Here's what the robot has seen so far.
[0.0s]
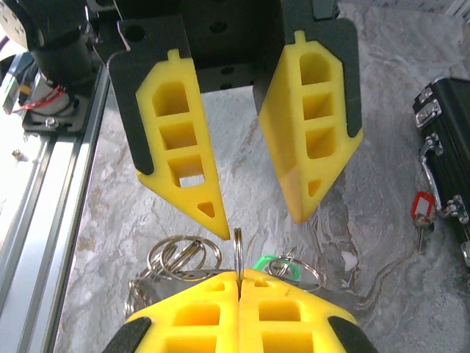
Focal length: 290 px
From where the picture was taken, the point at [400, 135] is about 425 mm away.
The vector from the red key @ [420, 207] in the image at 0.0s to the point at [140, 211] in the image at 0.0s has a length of 347 mm.
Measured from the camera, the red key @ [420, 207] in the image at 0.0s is 365 mm away.
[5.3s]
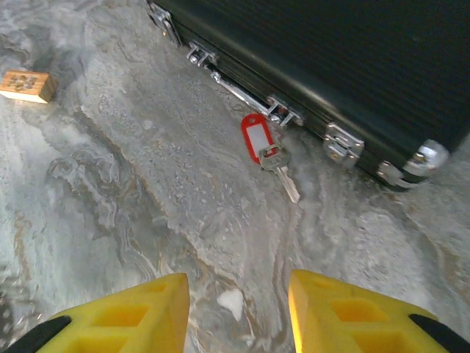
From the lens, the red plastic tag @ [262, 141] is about 247 mm away.
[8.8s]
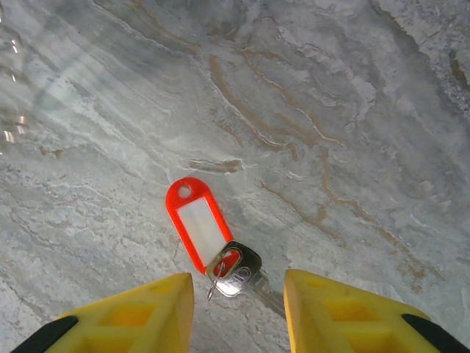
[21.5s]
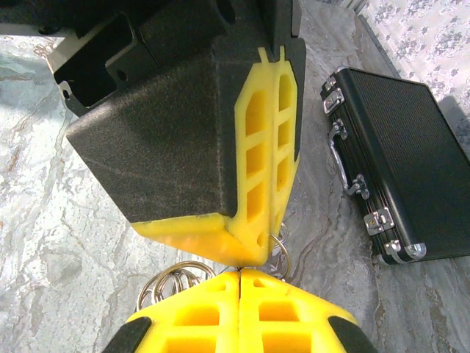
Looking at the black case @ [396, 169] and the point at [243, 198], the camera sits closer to the point at [243, 198].
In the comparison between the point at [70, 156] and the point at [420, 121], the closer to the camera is the point at [70, 156].
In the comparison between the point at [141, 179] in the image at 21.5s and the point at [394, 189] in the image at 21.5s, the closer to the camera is the point at [141, 179] in the image at 21.5s.
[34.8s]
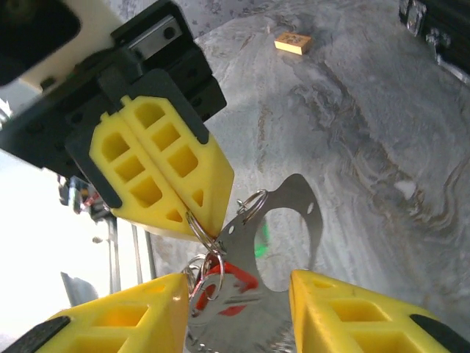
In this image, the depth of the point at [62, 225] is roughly 440 mm.
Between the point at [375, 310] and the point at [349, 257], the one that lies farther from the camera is the point at [349, 257].
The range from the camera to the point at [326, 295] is 73 mm.
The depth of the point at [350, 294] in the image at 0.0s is 301 mm.
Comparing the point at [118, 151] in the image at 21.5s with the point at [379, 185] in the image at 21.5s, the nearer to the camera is the point at [118, 151] in the image at 21.5s.
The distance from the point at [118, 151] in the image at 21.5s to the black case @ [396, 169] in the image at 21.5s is 385 mm.
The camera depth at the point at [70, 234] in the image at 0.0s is 294 mm.
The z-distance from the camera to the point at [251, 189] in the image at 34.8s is 361 mm.
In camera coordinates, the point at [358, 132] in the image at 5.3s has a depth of 173 mm.
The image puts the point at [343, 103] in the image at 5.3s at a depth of 175 mm.
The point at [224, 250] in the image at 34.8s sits 114 mm from the camera.
